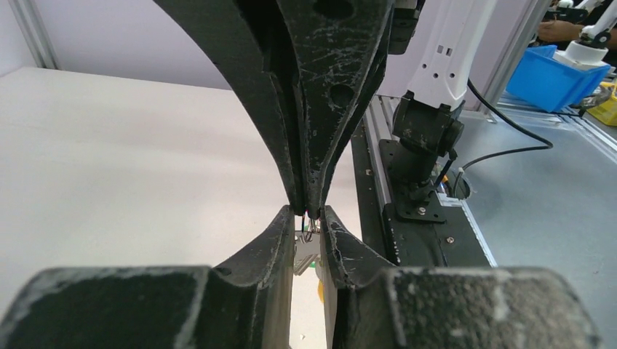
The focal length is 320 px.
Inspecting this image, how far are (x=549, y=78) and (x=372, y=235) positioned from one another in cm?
70.1

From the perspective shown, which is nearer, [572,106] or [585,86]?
[585,86]

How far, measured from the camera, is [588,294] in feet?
1.207

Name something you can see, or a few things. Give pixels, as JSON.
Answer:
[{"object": "key", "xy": [305, 255]}]

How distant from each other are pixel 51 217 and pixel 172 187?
138mm

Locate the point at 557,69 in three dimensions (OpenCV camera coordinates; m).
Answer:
(0.600, -0.262, 0.755)

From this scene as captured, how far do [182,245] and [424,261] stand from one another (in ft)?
0.946

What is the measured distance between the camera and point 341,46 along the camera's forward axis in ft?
0.241

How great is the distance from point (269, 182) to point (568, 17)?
120.3cm

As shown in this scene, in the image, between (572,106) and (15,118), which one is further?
(572,106)

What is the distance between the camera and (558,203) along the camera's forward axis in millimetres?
503

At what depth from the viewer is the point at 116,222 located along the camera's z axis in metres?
0.378

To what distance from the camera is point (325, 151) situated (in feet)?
0.369

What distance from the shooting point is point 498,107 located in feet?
2.589

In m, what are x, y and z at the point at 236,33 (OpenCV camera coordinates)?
(-0.018, -0.035, 0.076)

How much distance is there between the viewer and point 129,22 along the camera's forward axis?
661 millimetres

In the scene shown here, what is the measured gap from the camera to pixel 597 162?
62.4 cm

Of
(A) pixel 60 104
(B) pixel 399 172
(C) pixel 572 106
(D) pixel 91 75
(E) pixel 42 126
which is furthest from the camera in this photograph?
(C) pixel 572 106
